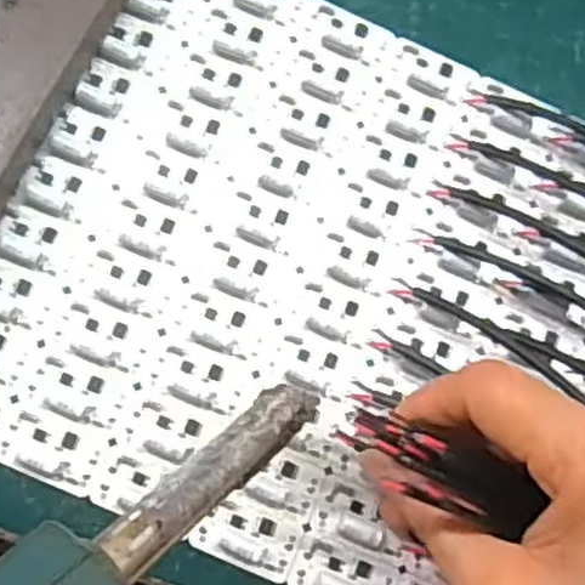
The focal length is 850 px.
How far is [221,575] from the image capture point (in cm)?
27.6

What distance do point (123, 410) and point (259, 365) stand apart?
48mm

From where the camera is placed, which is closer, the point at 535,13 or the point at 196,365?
the point at 196,365

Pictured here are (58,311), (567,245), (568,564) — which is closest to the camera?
(568,564)

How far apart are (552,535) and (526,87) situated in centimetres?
17.5

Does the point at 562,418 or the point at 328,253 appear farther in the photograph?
the point at 328,253

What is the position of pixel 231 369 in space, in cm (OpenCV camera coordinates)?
(-2.1, 2.6, 28.7)

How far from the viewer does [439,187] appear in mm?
313

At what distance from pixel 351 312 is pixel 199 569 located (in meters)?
0.100

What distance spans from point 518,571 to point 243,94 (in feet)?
0.590

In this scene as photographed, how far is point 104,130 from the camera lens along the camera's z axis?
29.1cm

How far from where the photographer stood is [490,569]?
232 mm

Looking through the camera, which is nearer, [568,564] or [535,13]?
[568,564]

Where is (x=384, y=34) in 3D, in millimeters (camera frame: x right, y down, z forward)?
(34, -96, 320)

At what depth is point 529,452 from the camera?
0.229m

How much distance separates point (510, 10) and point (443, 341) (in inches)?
5.27

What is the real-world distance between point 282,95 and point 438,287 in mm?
89

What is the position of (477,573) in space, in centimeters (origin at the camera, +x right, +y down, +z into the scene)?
(4.9, 7.5, 23.4)

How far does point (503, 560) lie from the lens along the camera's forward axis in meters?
0.232

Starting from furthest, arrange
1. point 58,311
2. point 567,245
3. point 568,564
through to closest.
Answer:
point 567,245 > point 58,311 > point 568,564

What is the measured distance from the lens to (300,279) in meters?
0.298

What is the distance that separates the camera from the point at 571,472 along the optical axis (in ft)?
0.720

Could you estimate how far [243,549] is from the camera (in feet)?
0.896
